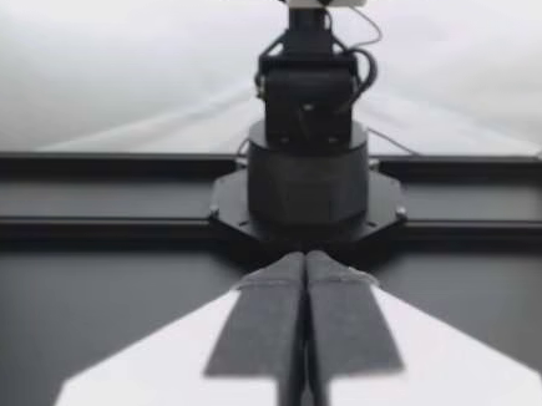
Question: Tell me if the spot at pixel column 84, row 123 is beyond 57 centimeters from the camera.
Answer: Yes

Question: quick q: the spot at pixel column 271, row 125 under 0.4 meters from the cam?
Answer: No

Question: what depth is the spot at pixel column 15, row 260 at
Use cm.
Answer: 77.2 centimeters from the camera.

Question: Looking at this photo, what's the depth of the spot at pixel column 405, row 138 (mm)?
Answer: 1058 millimeters, roughly.

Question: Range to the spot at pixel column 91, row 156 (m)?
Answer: Around 0.958 meters.

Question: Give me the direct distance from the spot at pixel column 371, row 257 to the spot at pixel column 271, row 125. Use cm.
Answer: Close to 15.9 centimeters.

